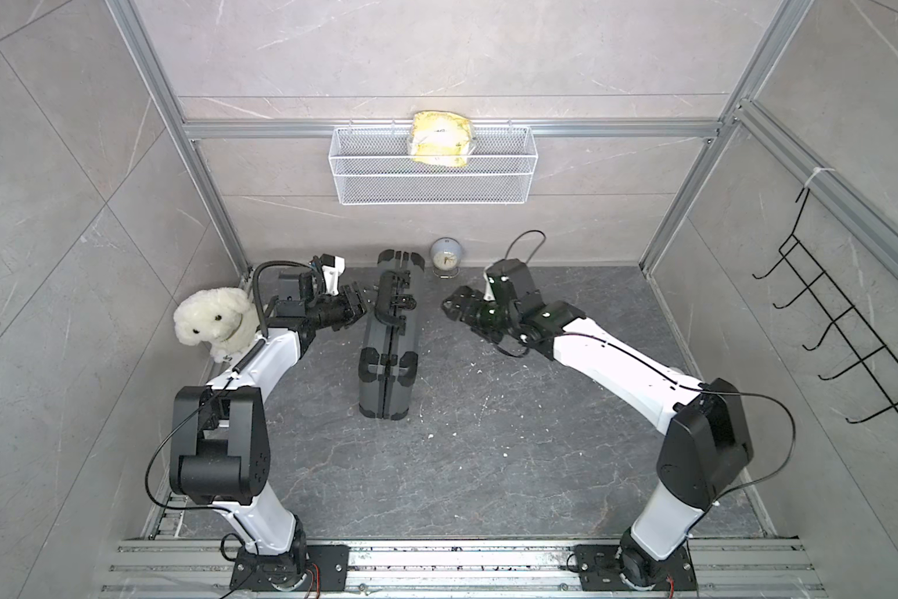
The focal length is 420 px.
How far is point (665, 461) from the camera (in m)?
0.489
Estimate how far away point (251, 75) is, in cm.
86.9
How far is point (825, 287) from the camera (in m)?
0.730
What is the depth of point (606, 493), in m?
0.836
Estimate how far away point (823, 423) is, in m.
0.740
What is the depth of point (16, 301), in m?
0.580
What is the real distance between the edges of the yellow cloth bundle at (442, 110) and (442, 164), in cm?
10.6
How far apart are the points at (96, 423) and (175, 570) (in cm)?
30.2
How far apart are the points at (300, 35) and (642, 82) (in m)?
0.695
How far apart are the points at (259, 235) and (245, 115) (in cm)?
34.4
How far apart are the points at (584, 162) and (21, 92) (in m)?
1.041
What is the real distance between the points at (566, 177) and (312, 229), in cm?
68.5
